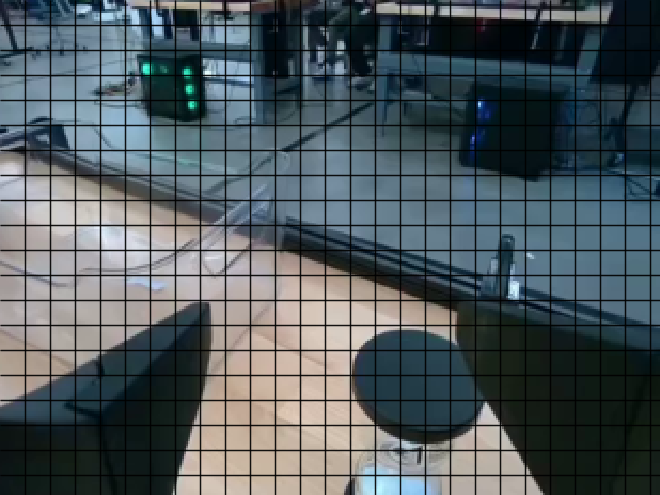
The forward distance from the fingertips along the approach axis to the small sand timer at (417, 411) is 0.8 inches.
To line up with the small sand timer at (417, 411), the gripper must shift right.
